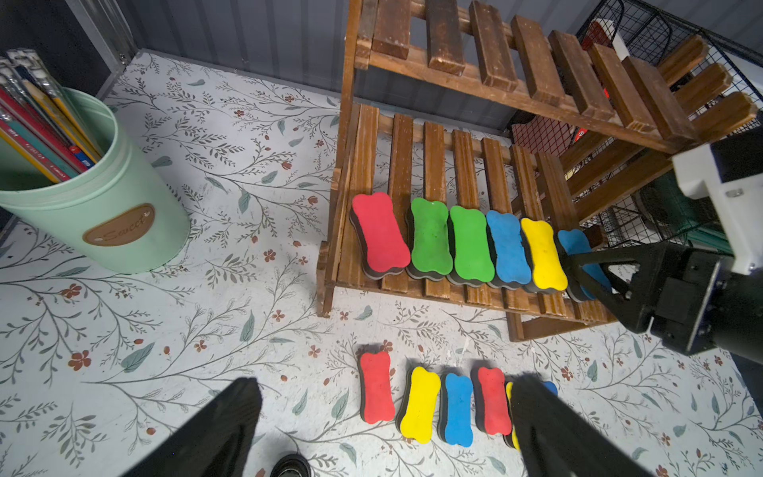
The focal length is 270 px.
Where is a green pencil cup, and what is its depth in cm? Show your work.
Pixel: (112, 212)
Endpoints: (71, 247), (139, 148)
Span in the image = sqrt((139 - 71)^2 + (247 - 148)^2) = 120 px
True span ≈ 10.9 cm
Distance = focal length * true span / span in the image = 270 * 10.9 / 120 = 24.5 cm
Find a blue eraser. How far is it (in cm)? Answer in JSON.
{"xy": [459, 388], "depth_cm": 33.6}
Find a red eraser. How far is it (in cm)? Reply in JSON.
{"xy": [377, 410], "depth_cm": 30.4}
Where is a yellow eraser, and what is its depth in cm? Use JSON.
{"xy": [425, 381], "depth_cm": 33.0}
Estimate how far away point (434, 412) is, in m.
0.334
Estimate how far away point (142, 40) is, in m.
0.491
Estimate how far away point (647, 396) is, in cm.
41.2
